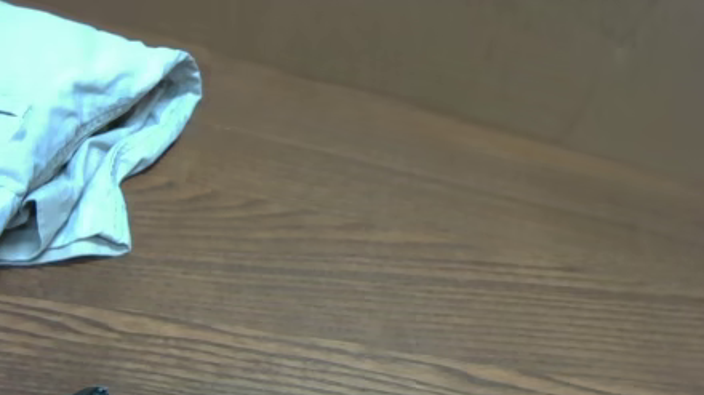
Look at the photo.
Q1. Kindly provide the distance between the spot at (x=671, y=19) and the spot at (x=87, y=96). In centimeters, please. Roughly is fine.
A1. approximately 58 centimeters

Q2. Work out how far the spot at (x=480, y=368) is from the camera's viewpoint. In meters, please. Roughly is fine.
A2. approximately 0.30 meters

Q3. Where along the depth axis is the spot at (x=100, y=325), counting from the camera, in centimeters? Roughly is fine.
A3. approximately 25 centimeters

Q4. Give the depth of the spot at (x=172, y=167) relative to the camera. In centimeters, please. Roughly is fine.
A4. approximately 37 centimeters

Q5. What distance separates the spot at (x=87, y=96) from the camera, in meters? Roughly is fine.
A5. approximately 0.32 meters

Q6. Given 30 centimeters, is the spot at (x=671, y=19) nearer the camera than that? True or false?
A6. false

